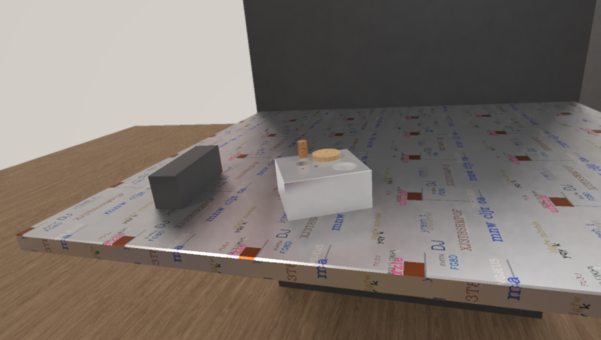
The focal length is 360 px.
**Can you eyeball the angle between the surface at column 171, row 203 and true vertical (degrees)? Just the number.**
0

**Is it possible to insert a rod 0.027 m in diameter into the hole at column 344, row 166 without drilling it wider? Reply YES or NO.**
YES

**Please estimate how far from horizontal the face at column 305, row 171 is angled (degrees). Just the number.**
0

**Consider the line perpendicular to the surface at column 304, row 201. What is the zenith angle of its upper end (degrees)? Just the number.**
90

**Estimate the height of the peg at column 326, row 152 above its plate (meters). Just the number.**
0.008

